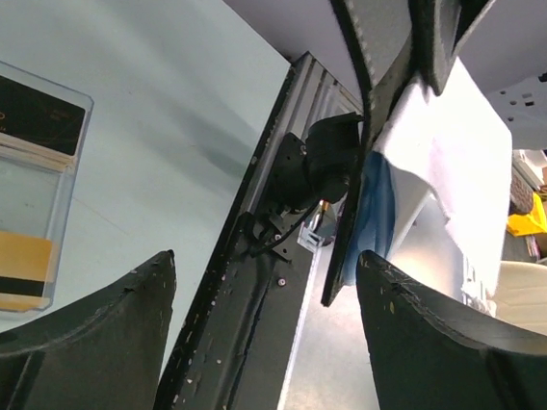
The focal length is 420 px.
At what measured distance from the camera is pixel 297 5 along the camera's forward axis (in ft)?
2.249

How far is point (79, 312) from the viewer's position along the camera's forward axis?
8.8cm

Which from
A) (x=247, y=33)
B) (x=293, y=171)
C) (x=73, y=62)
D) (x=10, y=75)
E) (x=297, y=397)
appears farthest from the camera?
(x=247, y=33)

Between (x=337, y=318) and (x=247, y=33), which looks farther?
(x=247, y=33)

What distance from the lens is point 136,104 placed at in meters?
0.483

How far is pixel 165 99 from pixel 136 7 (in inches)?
5.33

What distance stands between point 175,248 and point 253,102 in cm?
27.2

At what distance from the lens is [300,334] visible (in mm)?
518

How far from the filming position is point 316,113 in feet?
2.321

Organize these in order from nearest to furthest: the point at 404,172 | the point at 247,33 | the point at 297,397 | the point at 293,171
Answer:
the point at 404,172 → the point at 297,397 → the point at 293,171 → the point at 247,33

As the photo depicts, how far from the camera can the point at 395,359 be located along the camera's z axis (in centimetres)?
10.2

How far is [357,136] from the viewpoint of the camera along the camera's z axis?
47.1cm

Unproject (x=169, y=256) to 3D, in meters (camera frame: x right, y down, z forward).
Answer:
(-0.036, 0.018, 0.145)

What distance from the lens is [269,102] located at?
2.108 feet

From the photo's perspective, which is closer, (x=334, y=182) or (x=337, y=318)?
(x=334, y=182)

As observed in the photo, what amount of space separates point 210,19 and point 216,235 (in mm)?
341

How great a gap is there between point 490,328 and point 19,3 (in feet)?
1.725

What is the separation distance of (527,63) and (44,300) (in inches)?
30.00

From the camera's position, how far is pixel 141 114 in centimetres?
48.2

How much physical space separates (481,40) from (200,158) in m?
0.489

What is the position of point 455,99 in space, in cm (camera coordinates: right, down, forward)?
(6.9, -4.0, 15.7)

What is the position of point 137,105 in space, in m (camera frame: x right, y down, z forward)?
(-0.159, -0.116, 0.483)
